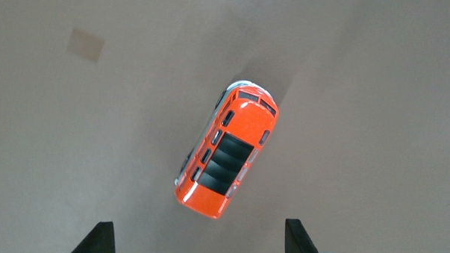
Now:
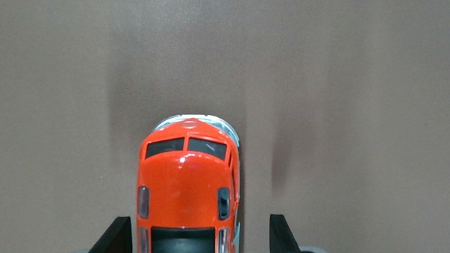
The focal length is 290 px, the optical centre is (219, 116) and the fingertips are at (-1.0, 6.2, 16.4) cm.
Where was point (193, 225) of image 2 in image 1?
[245, 140]
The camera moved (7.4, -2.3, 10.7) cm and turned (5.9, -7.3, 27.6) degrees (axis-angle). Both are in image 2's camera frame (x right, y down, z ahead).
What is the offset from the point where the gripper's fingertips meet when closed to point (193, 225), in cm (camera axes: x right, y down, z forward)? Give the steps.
Match in image 1: (245, 140)
Lens distortion: small
With the camera's turn undone = (245, 140) rotated by (-5.9, 7.3, -27.6) degrees = (298, 146)
Disparity in x = 298 - 193 = 105 px
Pixels from centre = 298 - 219 = 79 px
Depth = (focal length * move right - pixels from centre * move ahead) / disparity = (290 * 7.4 - 79 * 10.7) / 105 = (2146 - 845.3) / 105 = 1300.7 / 105 = 12.4 cm
Right of the camera = (x - centre x) * depth / focal length = (193 - 219) * 12.4 / 290 = -1.1 cm
Down from the camera = (y - centre y) * depth / focal length = (225 - 116) * 12.4 / 290 = 4.7 cm
From the fingertips = (right, down, depth) - fingertips = (-1.1, 4.7, 12.4) - (-1.0, 6.2, 16.4) = (-0.1, -1.5, -4.0) cm
If I closed now, would that point be between the fingertips? no
